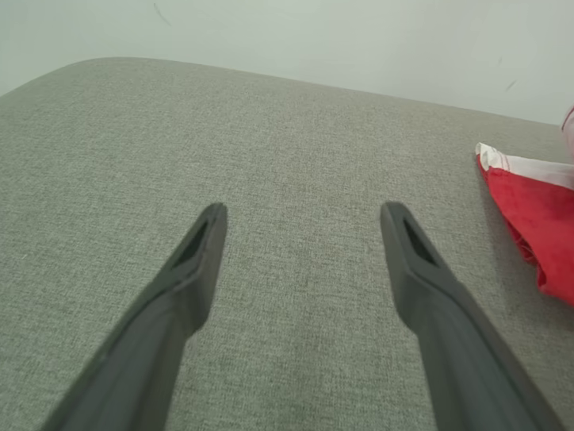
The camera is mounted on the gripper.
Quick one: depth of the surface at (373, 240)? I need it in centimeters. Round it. 23 centimeters or so.
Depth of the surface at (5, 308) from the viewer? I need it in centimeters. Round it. Close to 18 centimeters.
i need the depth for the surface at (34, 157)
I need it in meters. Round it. About 0.27 meters.
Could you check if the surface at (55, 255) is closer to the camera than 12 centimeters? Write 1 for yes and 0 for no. 0
